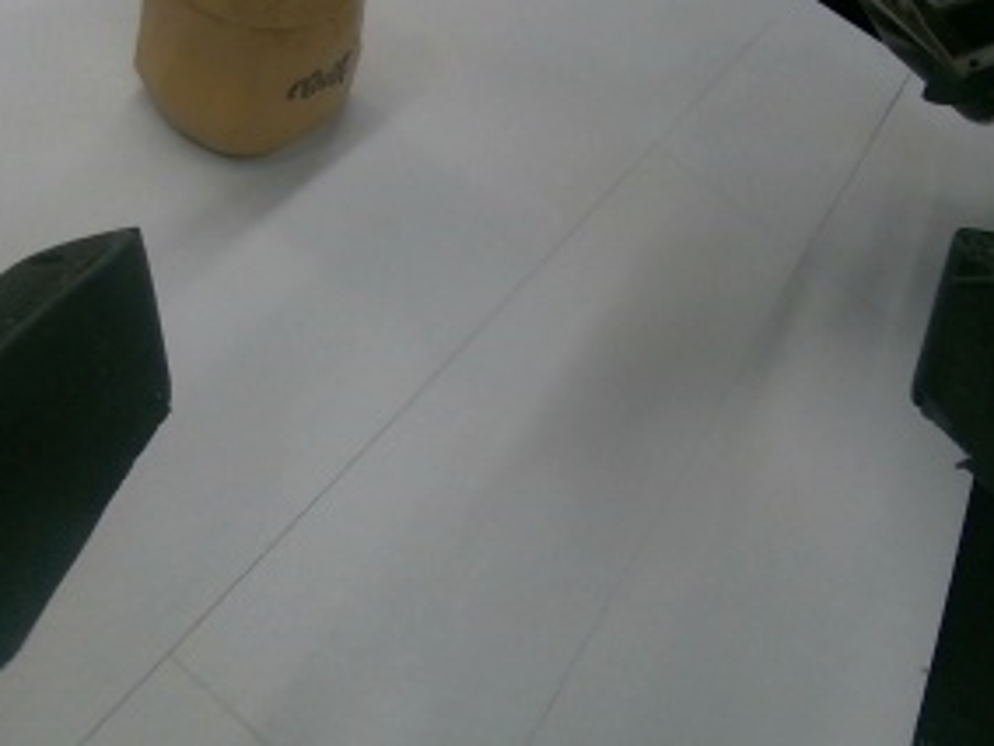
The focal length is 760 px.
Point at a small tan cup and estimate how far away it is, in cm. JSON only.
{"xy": [250, 54], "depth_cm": 25.7}
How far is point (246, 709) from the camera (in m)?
0.198
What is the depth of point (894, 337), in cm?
35.9
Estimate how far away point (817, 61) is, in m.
0.479
